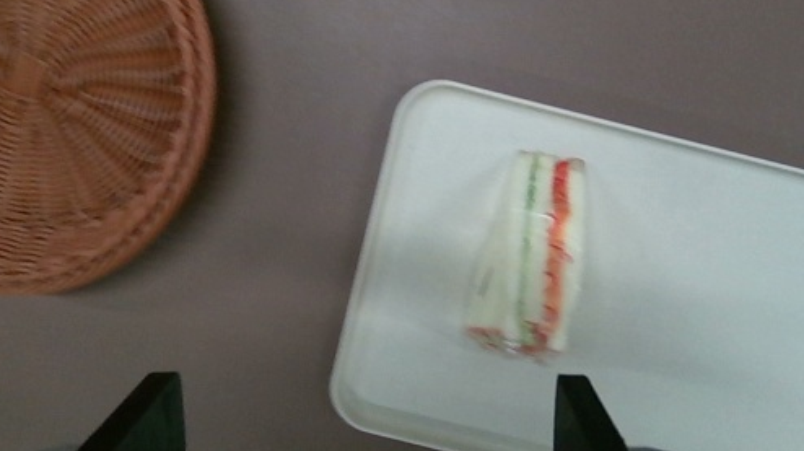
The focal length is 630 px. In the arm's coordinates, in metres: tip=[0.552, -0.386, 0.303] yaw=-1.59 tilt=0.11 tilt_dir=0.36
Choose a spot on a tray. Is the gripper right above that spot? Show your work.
Tray: at (742, 318)
Going straight down, the gripper lands at: (418, 223)
Error right in the picture ≈ 0.237 m
Error up in the picture ≈ -0.071 m
Picture right, in the arm's axes = (cos(yaw), sin(yaw)) = (cos(-1.59), sin(-1.59)) = (-0.019, -1.000)
Picture up, in the arm's axes = (-sin(yaw), cos(yaw)) = (1.000, -0.019)
Move = error right · picture right + error up · picture up = 0.237 · (-0.019, -1.000) + (-0.071) · (1.000, -0.019) = (-0.076, -0.236) m
New position = tip + move = (0.552, -0.386) + (-0.076, -0.236) = (0.476, -0.622) m
Length of the move = √((-0.076)² + (-0.236)²) = 0.248 m
Lined up (within 0.02 m)? 0.248 ≥ 0.02, so no
